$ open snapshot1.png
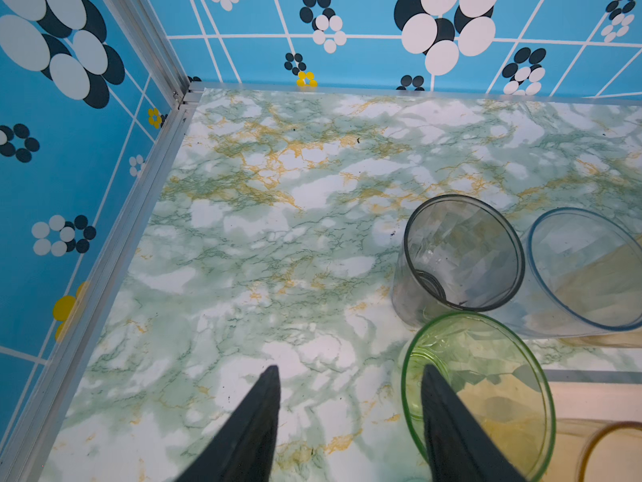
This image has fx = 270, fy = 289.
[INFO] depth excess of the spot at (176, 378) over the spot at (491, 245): 9.3 cm.
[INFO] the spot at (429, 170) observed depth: 38.6 cm.
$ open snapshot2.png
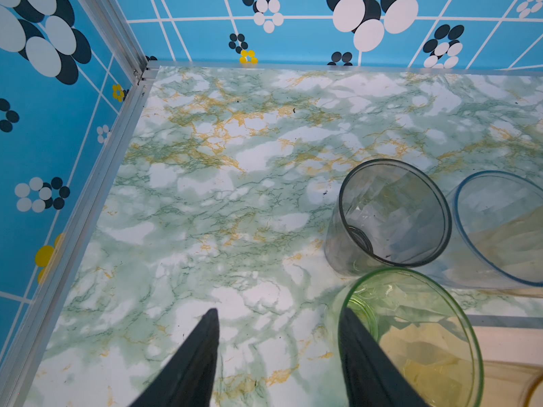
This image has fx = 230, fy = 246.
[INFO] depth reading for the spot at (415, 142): 37.0 cm.
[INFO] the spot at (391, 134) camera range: 37.7 cm.
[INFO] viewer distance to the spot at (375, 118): 39.1 cm.
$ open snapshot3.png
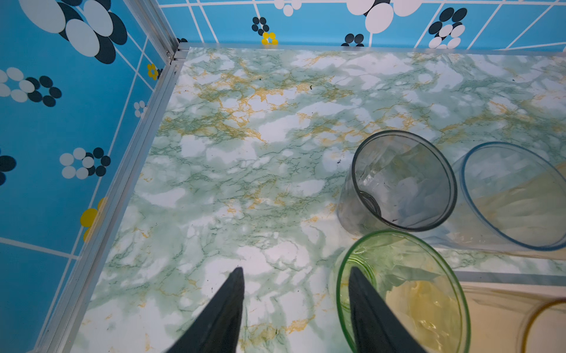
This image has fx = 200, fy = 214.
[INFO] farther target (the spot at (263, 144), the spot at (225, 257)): The spot at (263, 144).
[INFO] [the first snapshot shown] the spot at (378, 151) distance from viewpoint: 40.7 cm.
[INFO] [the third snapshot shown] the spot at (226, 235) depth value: 28.8 cm.
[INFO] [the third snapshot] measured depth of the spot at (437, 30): 43.3 cm.
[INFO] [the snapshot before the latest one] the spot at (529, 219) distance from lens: 19.1 cm.
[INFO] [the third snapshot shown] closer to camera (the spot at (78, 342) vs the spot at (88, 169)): The spot at (78, 342).
